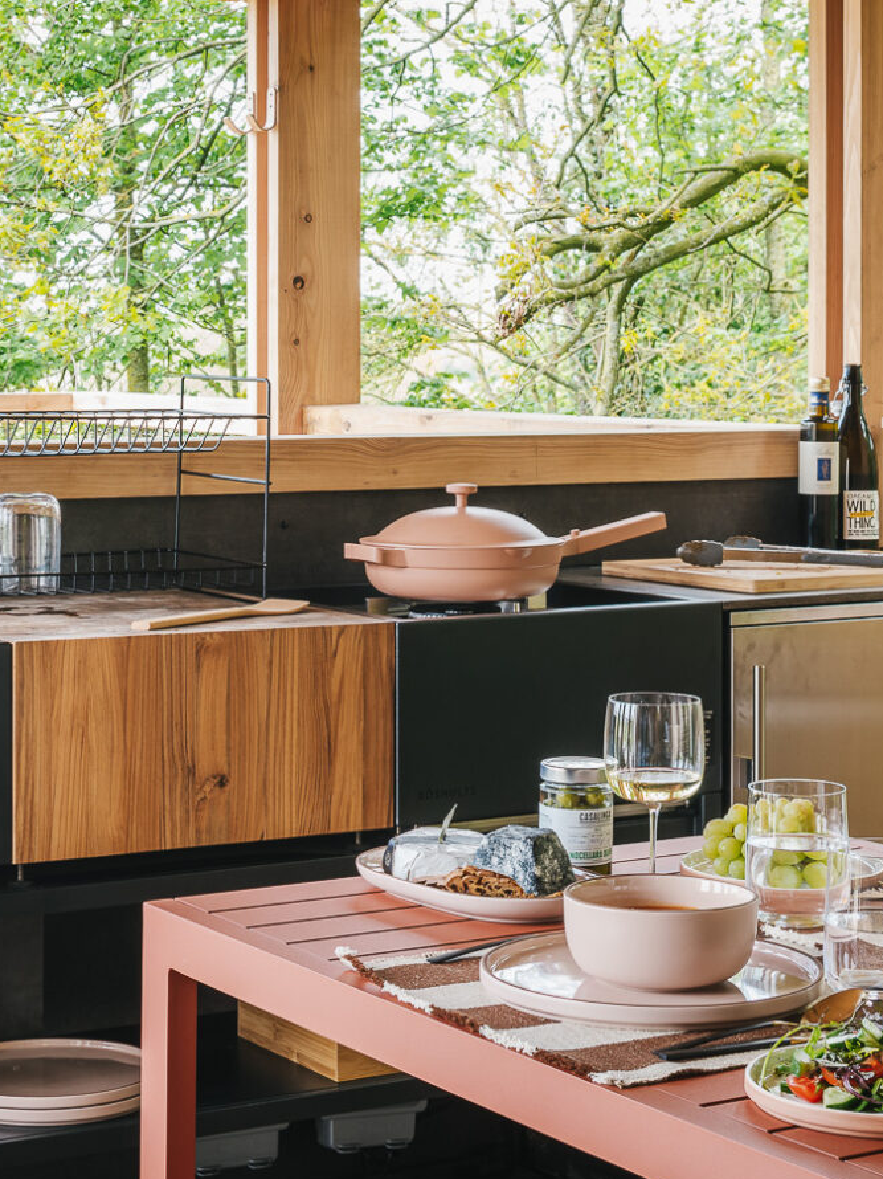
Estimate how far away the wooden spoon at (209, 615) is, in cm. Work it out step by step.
Edges: (132, 623), (309, 602)
Actual size parallel to the image plane ≈ 23.7 cm
Apparent size = √((309 - 132)² + (623 - 602)²) = 178 px
Focal length ≈ 2020 px
Distance = focal length × actual size / apparent size = 2020 × 23.7 / 178 = 269.0 cm
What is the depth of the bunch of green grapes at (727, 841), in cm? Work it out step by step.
Edges: (737, 804), (735, 878)
Actual size parallel to the image plane ≈ 6.5 cm
Apparent size = √((737 - 735)² + (878 - 804)²) = 74 px
Distance = focal length × actual size / apparent size = 2020 × 6.5 / 74 = 177.4 cm
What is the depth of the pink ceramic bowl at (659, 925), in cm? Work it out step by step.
Edges: (563, 927), (756, 927)
Actual size parallel to the image plane ≈ 13.8 cm
Apparent size = 756 - 563 = 193 px
Distance = focal length × actual size / apparent size = 2020 × 13.8 / 193 = 144.4 cm
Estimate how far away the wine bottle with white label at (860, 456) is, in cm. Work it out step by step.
Edges: (860, 365), (864, 548)
Actual size parallel to the image plane ≈ 33.3 cm
Apparent size = √((864 - 860)² + (548 - 365)²) = 183 px
Distance = focal length × actual size / apparent size = 2020 × 33.3 / 183 = 367.6 cm
